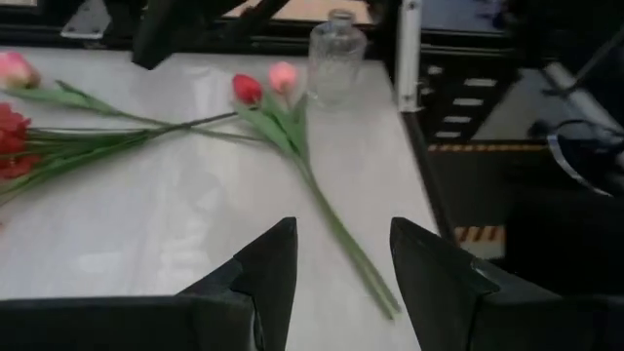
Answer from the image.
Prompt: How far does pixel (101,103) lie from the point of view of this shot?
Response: about 36.9cm

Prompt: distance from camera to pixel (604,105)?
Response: about 181.7cm

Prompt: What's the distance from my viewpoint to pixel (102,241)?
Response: about 27.9cm

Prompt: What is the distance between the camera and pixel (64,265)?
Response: about 26.5cm

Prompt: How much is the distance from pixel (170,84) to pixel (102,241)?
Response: about 21.8cm

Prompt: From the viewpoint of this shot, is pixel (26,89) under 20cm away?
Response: no

